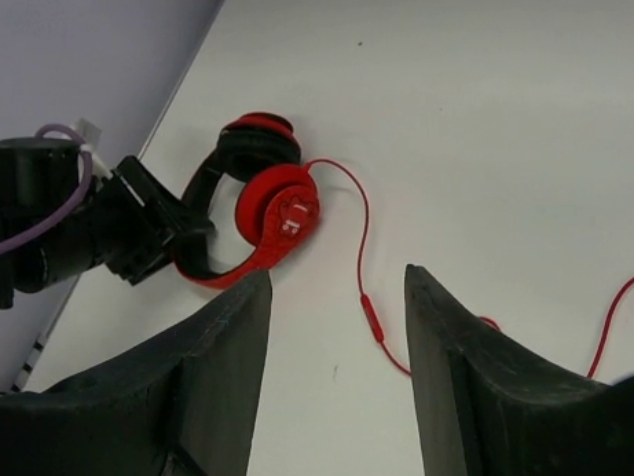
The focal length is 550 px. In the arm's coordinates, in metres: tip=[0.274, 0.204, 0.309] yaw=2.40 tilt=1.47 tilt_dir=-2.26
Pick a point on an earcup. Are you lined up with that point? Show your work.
Earcup: at (272, 180)
Going straight down, the gripper lands at: (565, 440)
Error right in the image ≈ -0.190 m
Error up in the image ≈ 0.224 m
Image right, in the arm's axes = (cos(yaw), sin(yaw)) = (cos(2.40), sin(2.40)) = (-0.737, 0.675)
Image up, in the arm's axes = (-sin(yaw), cos(yaw)) = (-0.675, -0.737)
Move = error right * image right + error up * image up = -0.190 * (-0.737, 0.675) + 0.224 * (-0.675, -0.737) = (-0.011, -0.293) m
Goal = tip + move = (0.274, 0.204) + (-0.011, -0.293) = (0.263, -0.089) m
Distance to move = sqrt((-0.011)^2 + (-0.293)^2) = 0.293 m
Lined up (within 0.02 m)? 0.293 >= 0.02, so no
